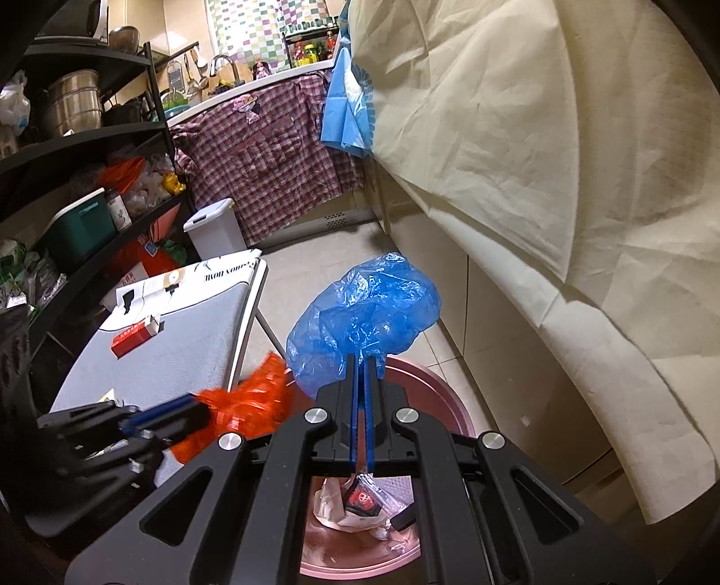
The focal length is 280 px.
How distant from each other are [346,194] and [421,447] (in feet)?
4.246

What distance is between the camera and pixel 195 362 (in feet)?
0.971

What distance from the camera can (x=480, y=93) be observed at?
0.421ft

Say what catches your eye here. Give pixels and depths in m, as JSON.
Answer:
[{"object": "cream cloth", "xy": [540, 158], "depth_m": 0.102}, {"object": "white bin", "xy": [216, 230], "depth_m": 1.000}, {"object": "red bag", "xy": [252, 405], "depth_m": 0.183}, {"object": "crumpled blue plastic bag", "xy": [365, 315], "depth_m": 0.150}]

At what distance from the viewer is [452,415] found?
24.3 centimetres

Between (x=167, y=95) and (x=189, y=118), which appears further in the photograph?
(x=167, y=95)

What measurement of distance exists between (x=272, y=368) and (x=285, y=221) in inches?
44.35

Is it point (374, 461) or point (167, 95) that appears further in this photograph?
point (167, 95)

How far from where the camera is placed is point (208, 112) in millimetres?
880

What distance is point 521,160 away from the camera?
4.62 inches

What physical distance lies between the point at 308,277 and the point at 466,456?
102.3 cm

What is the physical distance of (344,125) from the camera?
721 millimetres

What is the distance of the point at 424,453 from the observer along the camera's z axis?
6.2 cm

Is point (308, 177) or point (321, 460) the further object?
point (308, 177)

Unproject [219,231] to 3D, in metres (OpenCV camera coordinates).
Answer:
(-0.574, -0.260, 1.012)

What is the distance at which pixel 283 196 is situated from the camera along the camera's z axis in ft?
3.862

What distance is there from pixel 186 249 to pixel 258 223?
1.251 ft

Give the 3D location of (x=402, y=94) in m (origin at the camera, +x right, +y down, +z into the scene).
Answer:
(0.054, -0.252, 0.278)
